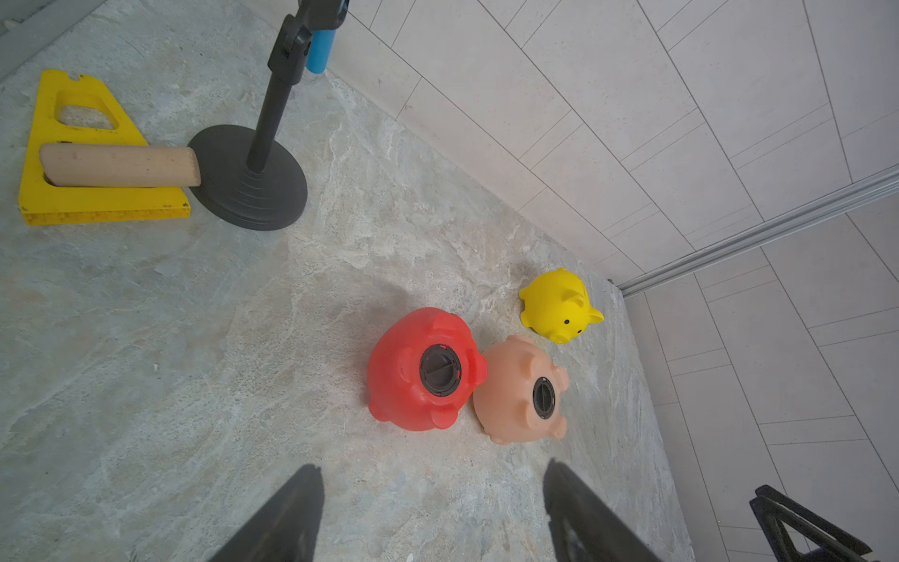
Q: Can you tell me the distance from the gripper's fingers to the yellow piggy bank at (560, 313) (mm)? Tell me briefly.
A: The yellow piggy bank at (560, 313) lies roughly 441 mm from the fingertips.
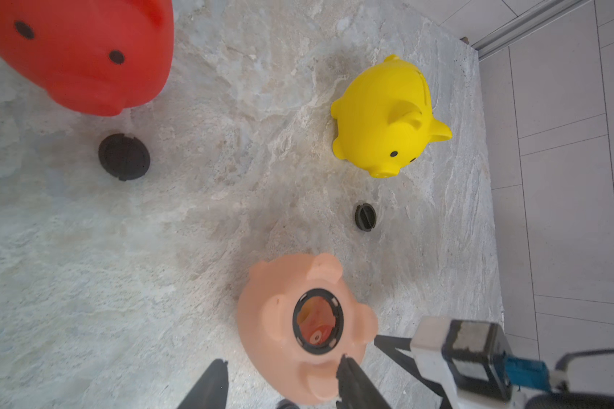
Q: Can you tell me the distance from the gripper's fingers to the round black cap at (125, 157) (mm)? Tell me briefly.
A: The round black cap at (125, 157) lies roughly 195 mm from the fingertips.
